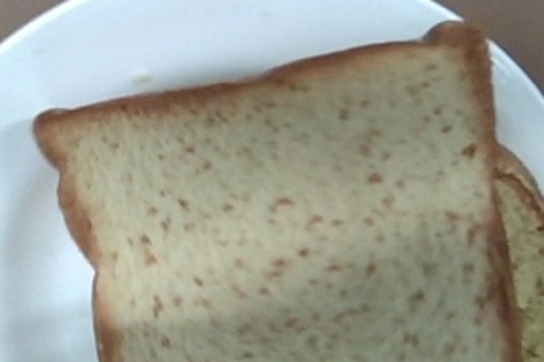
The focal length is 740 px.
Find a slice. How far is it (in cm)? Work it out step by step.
Location: (290, 226)
Edge pixels: (99, 356), (508, 264)
Size in pixels = √((508 - 99)² + (356 - 264)²) = 419 px
Real size ≈ 11.0 cm
Depth = focal length · real size / size in pixels = 740 · 11.0 / 419 = 19.4 cm
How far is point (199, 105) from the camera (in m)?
0.190
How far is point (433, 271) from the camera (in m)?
0.190
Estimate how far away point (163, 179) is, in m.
0.190
